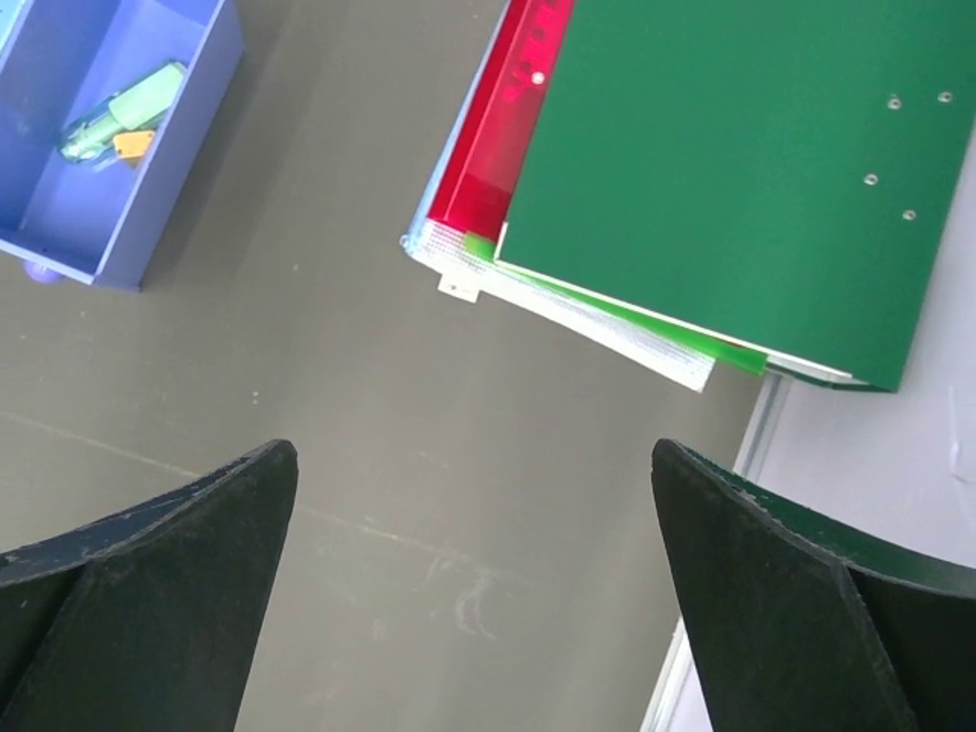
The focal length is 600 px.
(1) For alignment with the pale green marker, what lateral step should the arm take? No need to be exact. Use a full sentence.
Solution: The TCP must translate sideways to align with the pale green marker, by 20 cm left.
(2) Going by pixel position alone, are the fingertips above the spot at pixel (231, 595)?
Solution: Yes.
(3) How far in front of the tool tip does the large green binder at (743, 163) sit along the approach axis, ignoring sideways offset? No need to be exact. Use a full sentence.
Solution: Projected onto the approach axis, the distance from the fingertips to the large green binder at (743, 163) comes to 28 cm.
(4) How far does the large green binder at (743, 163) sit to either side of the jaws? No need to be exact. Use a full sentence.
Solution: Laterally, the large green binder at (743, 163) lies away from the gripper tips by 17 cm right.
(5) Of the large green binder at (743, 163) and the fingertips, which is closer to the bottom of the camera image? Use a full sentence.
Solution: The fingertips are nearer the bottom of the camera image than the large green binder at (743, 163).
